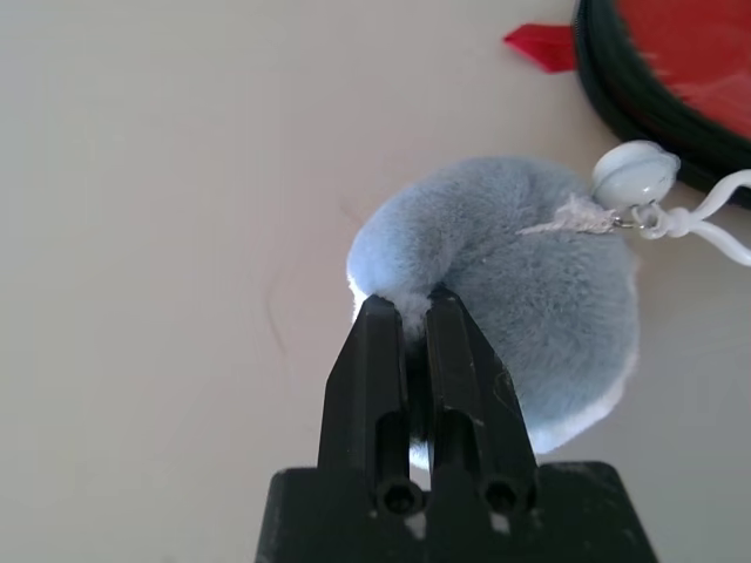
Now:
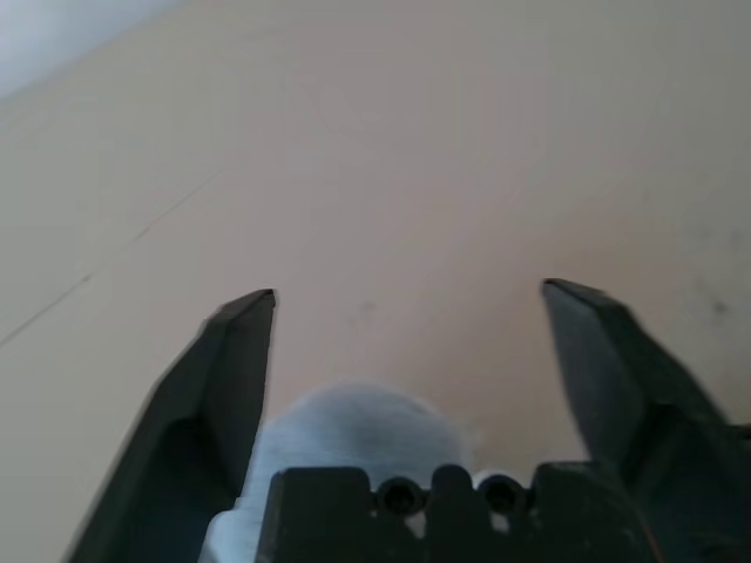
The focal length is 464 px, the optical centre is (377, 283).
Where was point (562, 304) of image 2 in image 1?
on the gripper
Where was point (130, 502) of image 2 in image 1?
on the gripper
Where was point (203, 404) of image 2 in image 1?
on the gripper
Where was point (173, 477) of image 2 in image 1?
on the gripper
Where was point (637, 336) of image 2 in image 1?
on the gripper
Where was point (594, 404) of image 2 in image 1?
on the gripper
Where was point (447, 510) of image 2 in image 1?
on the gripper
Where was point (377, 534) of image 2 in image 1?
on the gripper
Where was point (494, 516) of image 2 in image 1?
on the gripper
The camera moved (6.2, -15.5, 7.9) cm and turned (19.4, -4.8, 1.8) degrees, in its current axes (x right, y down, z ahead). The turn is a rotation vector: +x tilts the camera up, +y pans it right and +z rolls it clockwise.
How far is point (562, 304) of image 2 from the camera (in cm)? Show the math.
In image 1: it moves with the camera, so can't triangulate
Depth by eye ≈ 11.0 cm
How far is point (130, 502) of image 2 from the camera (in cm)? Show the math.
In image 1: it moves with the camera, so can't triangulate
Depth by eye ≈ 6.2 cm
